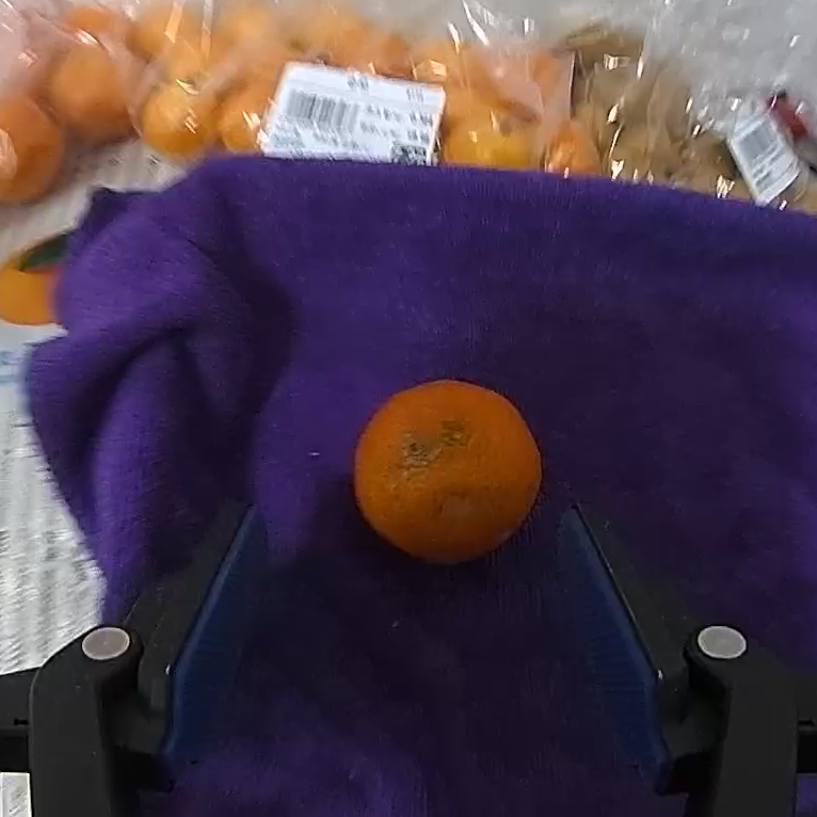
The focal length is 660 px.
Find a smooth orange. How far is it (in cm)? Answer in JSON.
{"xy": [444, 463], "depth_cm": 13.6}
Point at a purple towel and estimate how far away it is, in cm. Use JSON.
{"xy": [414, 804], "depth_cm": 11.9}
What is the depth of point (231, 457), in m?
0.156
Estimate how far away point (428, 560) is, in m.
0.143
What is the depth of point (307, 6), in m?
0.212
